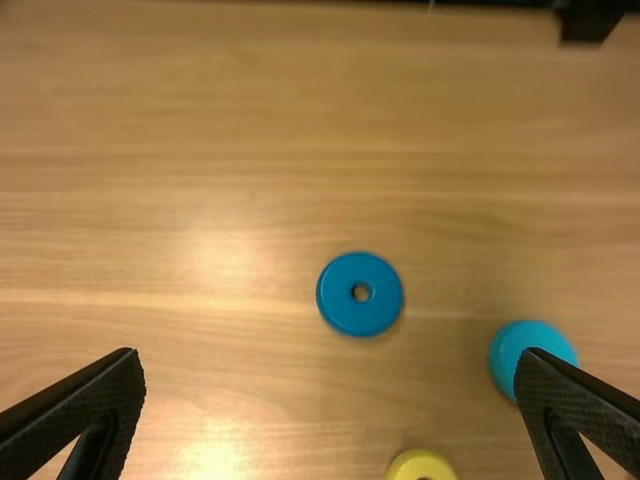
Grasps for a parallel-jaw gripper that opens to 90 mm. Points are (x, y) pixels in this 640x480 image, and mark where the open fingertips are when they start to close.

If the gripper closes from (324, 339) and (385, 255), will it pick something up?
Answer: Yes

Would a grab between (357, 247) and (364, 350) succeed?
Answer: Yes

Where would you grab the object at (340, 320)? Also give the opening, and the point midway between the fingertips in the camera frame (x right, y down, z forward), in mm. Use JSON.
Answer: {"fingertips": [[307, 275], [411, 318]], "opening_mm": 89, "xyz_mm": [28, 47, 312]}

